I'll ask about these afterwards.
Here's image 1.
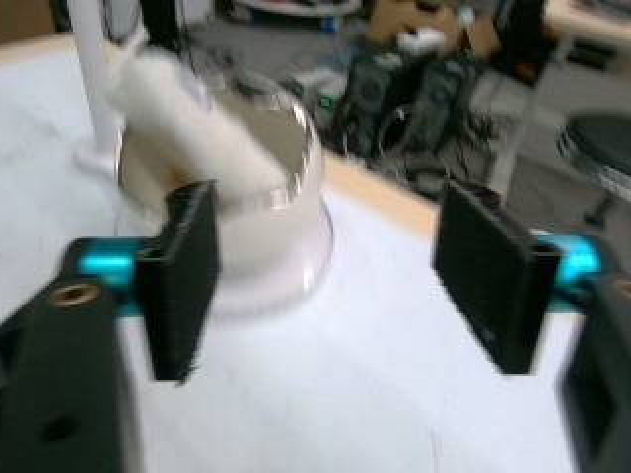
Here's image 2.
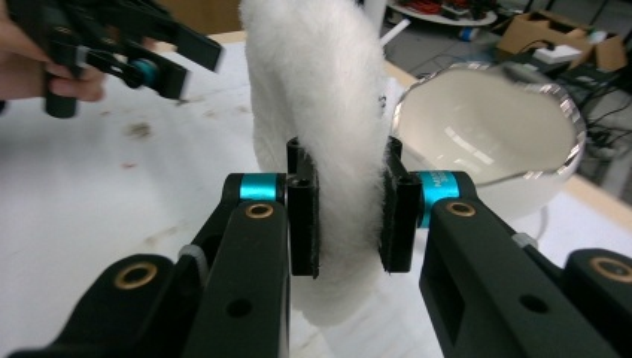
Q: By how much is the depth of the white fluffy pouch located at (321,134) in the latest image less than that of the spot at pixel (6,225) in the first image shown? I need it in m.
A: 0.214 m
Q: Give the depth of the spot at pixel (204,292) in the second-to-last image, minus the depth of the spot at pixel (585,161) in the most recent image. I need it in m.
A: -1.420 m
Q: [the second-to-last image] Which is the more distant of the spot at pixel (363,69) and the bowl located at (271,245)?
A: the spot at pixel (363,69)
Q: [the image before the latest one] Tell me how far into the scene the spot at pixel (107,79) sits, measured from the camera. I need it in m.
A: 0.329 m
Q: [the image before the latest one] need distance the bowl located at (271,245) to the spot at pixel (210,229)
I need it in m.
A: 0.168 m
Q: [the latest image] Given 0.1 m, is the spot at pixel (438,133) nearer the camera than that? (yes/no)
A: no
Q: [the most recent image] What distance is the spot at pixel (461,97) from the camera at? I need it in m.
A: 0.285 m
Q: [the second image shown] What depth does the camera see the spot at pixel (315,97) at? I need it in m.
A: 0.095 m
